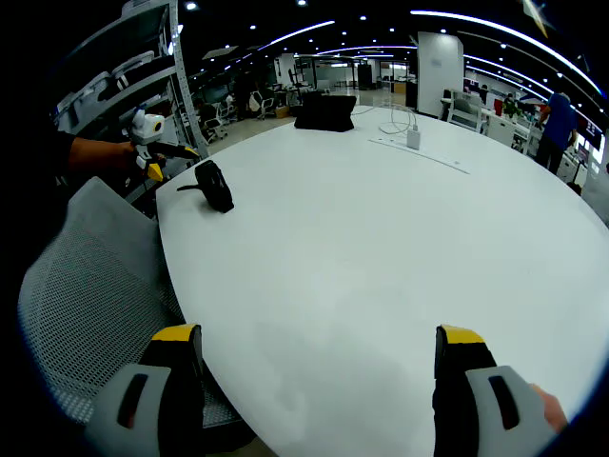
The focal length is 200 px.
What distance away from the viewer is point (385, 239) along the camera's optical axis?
0.26m

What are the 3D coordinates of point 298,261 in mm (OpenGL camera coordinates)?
(-17, -35, -250)

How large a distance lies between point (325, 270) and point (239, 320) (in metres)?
0.12

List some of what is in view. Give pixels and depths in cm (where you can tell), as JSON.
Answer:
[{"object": "grey mesh chair", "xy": [85, 275]}, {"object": "tape measure", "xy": [213, 183], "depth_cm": 32.7}]

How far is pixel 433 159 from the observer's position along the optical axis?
423mm

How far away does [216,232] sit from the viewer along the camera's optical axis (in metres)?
0.31

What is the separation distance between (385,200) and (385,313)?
0.20 m

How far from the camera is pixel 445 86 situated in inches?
117.15

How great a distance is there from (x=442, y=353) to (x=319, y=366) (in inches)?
4.70

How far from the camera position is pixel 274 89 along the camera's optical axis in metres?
4.17

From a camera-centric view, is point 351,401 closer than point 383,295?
Yes

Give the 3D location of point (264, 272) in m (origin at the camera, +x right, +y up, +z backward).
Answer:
(-0.060, -0.049, -0.243)

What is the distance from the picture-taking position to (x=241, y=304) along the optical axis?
0.701 ft

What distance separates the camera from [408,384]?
0.422ft

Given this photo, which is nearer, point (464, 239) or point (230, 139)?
point (464, 239)

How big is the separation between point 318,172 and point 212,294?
0.31 m

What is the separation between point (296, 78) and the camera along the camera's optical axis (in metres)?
4.39

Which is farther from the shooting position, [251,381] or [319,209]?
[319,209]
